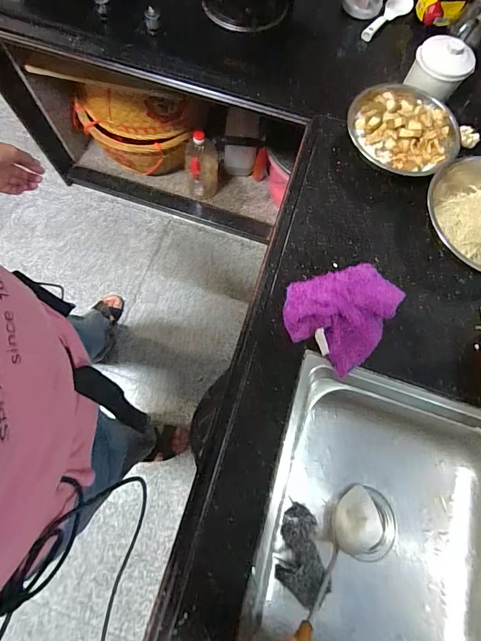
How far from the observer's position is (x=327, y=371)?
64.2cm

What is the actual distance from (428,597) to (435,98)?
2.969ft

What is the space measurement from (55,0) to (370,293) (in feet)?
3.289

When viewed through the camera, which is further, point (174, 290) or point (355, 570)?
point (174, 290)

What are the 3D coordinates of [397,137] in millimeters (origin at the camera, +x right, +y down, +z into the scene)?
(304, -361, 653)

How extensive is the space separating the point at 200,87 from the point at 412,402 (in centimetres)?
71.1

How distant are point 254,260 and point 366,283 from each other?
0.830 m

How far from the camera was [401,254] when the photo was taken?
2.153 feet

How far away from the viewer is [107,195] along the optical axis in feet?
4.639

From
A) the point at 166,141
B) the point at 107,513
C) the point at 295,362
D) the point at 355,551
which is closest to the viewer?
the point at 295,362

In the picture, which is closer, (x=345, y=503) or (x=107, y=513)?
(x=345, y=503)

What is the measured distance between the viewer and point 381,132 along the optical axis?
0.655 metres

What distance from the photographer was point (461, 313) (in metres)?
0.646

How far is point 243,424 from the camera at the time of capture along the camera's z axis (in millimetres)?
626

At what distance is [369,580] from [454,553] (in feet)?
0.533

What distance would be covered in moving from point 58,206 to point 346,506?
132.8 centimetres

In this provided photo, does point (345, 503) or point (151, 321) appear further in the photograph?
point (151, 321)

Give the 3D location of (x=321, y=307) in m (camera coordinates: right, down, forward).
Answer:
(0.130, -0.036, 0.609)

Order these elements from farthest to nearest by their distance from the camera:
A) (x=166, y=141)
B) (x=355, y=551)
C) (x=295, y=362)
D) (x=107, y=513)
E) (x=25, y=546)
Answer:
(x=107, y=513) → (x=166, y=141) → (x=355, y=551) → (x=295, y=362) → (x=25, y=546)

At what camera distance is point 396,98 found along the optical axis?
65.0 cm

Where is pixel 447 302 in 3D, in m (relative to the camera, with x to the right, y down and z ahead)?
(0.356, -0.047, 0.651)

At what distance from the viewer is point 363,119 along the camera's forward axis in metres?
0.656

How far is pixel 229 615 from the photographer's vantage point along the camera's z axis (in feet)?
1.880
